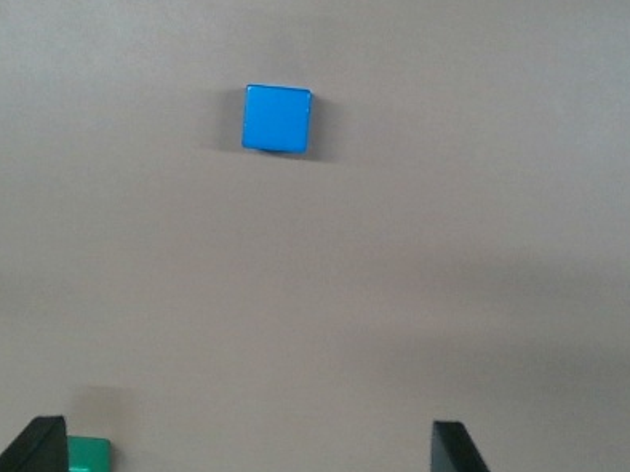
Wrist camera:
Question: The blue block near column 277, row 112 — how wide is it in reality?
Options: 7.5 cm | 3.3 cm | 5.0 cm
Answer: 5.0 cm

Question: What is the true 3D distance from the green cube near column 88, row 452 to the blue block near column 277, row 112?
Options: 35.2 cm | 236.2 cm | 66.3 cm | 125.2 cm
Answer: 35.2 cm

